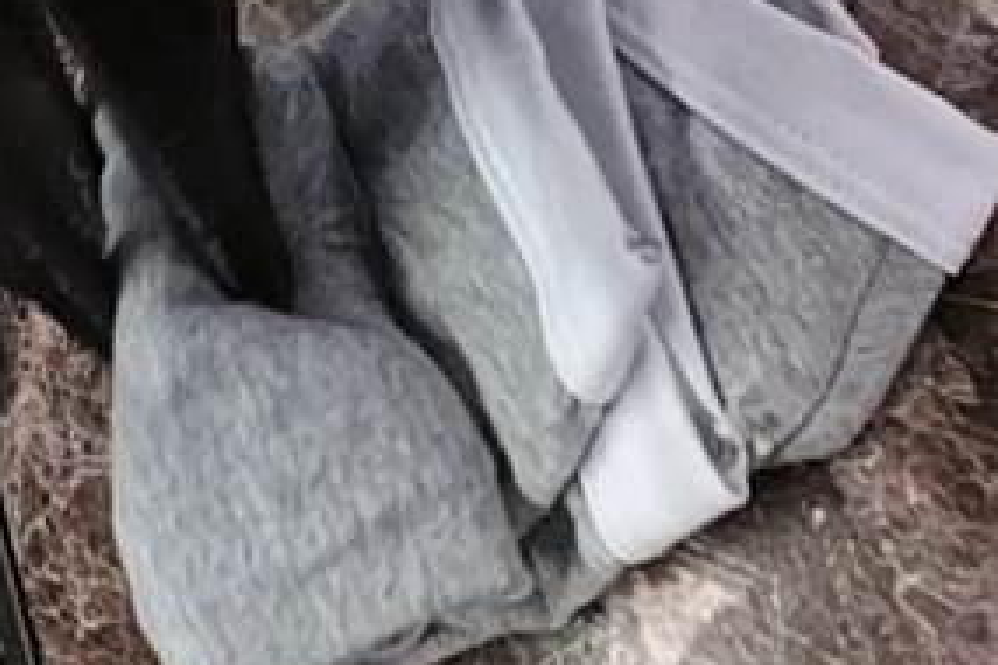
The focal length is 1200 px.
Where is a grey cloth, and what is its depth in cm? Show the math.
Pixel: (621, 211)
Edge pixels: (123, 552), (847, 18)
Size in the image = √((847 - 123)² + (552 - 18)²) = 900 px
Actual size ≈ 12.1 cm
Depth = focal length × actual size / size in the image = 1200 × 12.1 / 900 = 16.1 cm
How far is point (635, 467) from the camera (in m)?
0.15
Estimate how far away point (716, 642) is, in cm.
15.7
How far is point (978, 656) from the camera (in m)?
0.14
